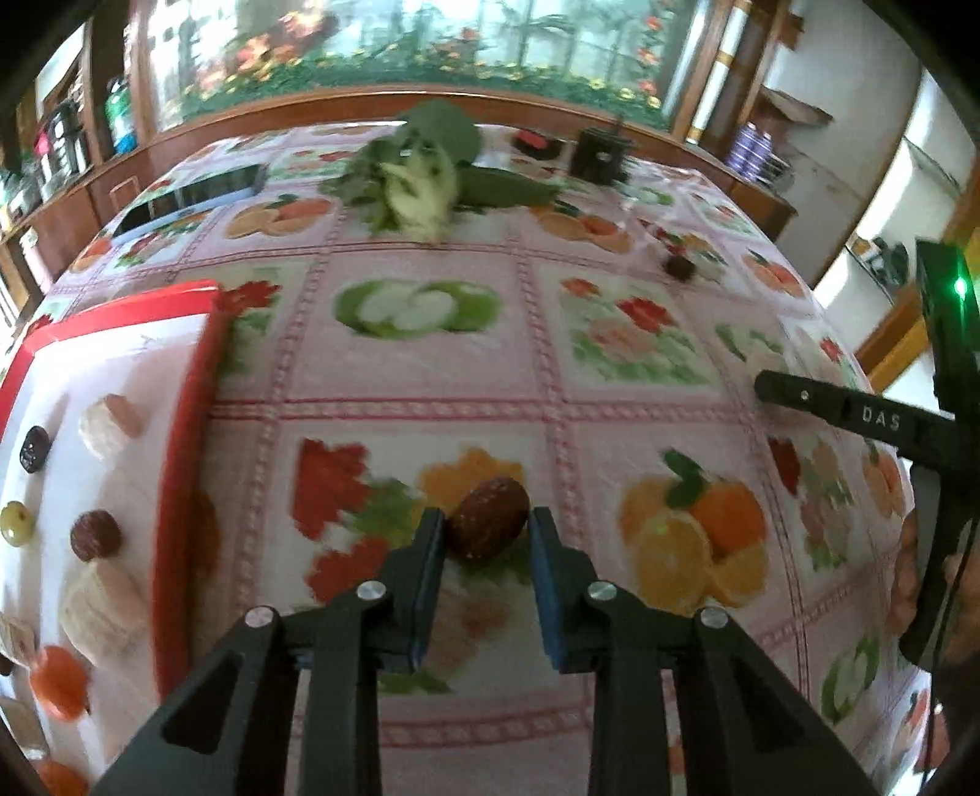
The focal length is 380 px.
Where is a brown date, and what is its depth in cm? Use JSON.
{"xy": [488, 518], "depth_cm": 11.3}
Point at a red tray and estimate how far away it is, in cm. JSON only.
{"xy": [183, 441], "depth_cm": 10.1}
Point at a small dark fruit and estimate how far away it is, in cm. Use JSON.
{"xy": [678, 267], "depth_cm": 24.2}
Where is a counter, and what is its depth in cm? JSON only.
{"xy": [428, 380], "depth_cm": 16.0}
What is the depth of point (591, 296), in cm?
21.3
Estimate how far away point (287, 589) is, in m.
0.106
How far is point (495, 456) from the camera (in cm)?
14.7
